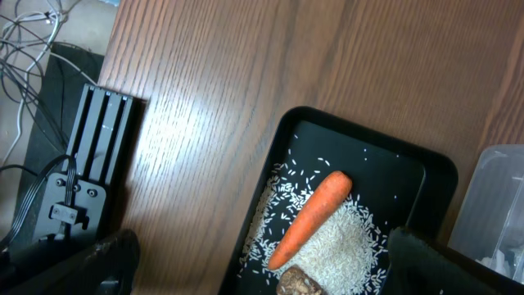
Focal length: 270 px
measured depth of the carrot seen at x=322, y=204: 11.0 inches
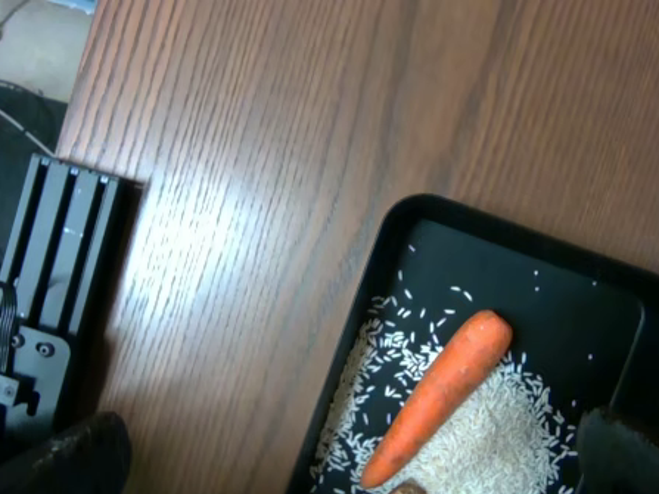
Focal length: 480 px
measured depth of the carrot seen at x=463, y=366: 11.0 inches
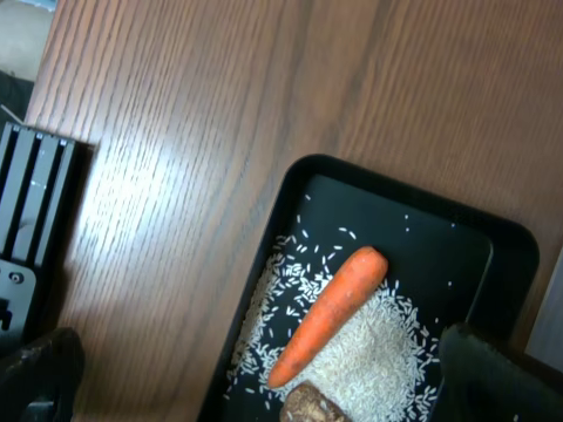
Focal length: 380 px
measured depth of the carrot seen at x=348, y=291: 11.0 inches
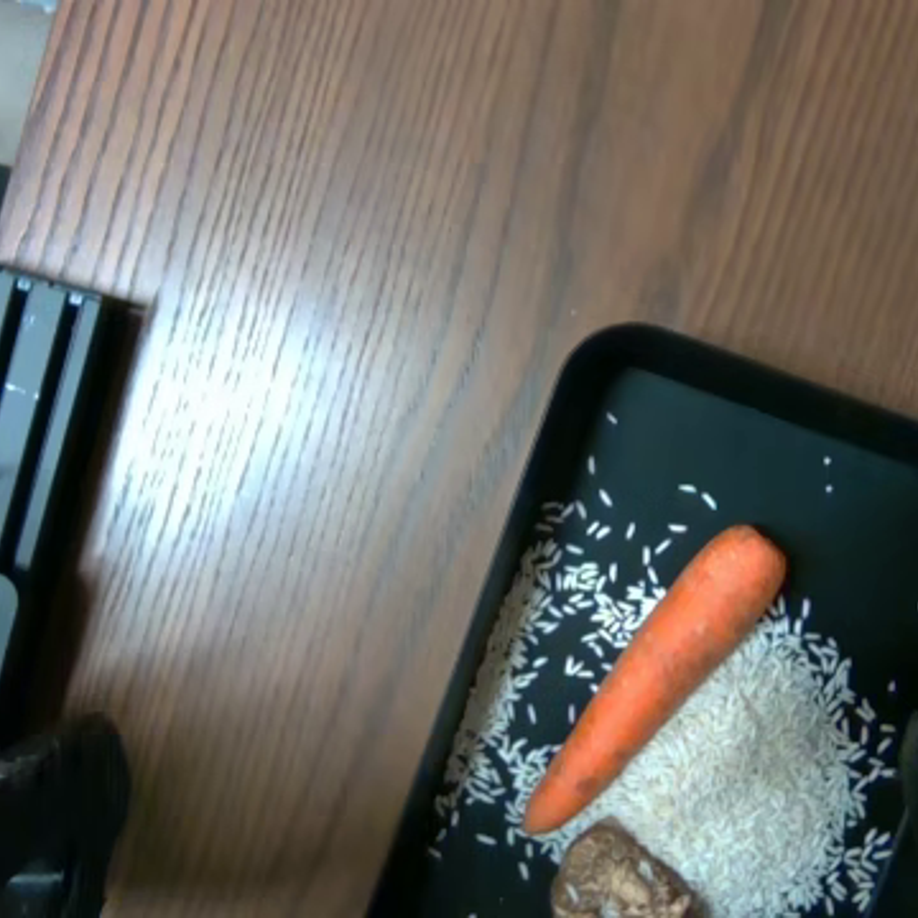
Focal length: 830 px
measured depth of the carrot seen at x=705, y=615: 10.9 inches
